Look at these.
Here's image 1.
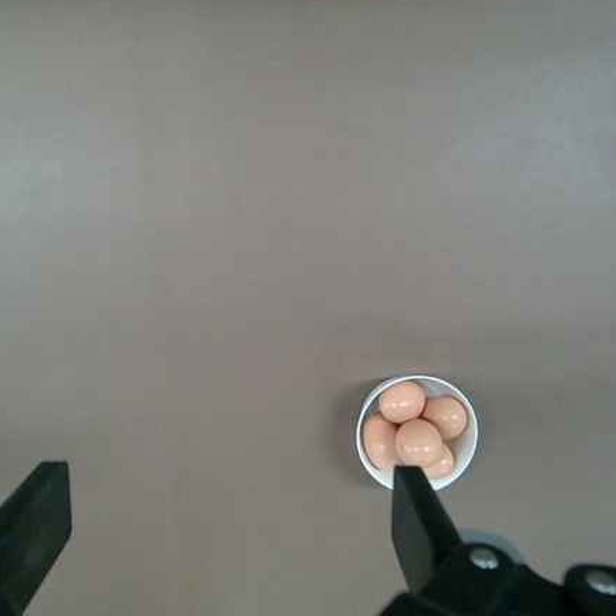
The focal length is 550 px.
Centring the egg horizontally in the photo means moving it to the left.
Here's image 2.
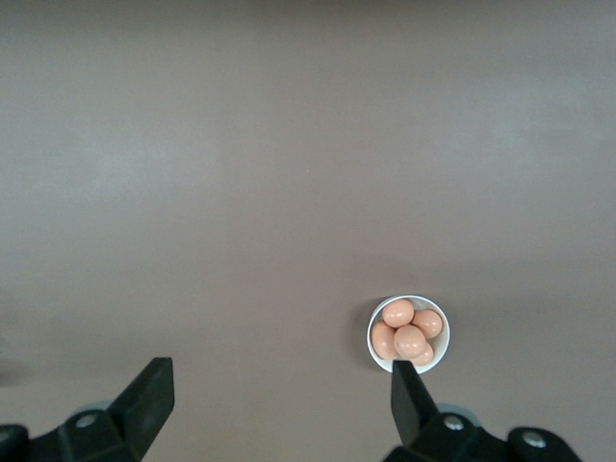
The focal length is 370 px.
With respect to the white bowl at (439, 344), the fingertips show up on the left side of the frame.
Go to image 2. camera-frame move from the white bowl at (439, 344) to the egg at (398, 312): 6.2 cm left, 4.9 cm up and 1.6 cm back
